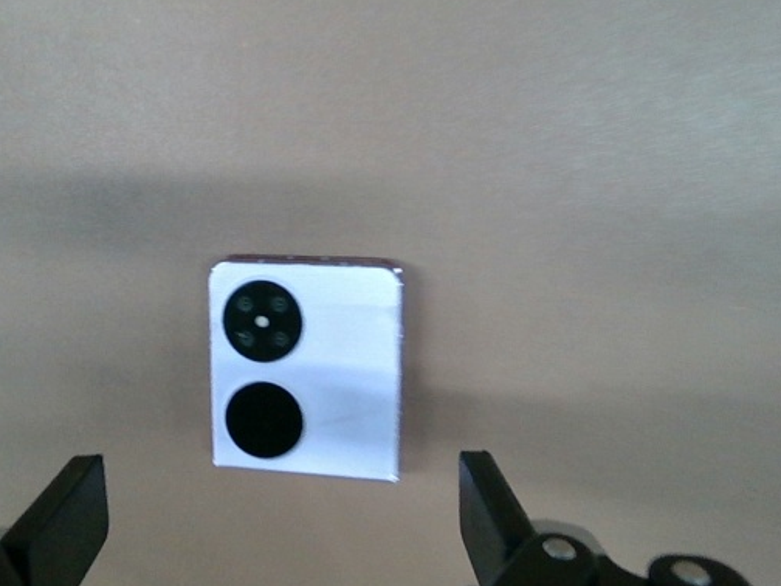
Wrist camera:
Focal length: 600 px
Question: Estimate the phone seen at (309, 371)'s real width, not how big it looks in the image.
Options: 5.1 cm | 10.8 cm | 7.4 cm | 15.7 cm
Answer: 7.4 cm

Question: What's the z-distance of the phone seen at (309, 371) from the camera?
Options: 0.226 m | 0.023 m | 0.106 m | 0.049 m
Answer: 0.226 m

